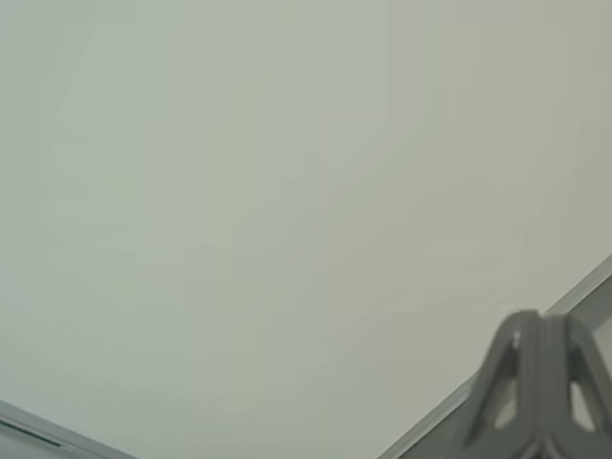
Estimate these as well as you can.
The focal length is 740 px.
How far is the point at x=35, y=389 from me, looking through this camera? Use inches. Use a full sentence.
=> The z-distance from the camera to the point at x=35, y=389 is 34.7 inches.
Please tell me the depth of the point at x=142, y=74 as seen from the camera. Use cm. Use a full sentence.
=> The distance between the lens and the point at x=142, y=74 is 67.5 centimeters.
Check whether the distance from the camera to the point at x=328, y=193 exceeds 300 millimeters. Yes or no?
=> yes
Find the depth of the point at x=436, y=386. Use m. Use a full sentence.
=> Along the camera's viewing axis, the point at x=436, y=386 is 0.840 meters out.
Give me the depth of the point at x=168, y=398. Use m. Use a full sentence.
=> The point at x=168, y=398 is at a depth of 0.876 meters.
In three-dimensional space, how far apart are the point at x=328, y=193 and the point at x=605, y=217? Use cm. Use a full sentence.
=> The actual distance between the point at x=328, y=193 and the point at x=605, y=217 is close to 27.6 centimeters.
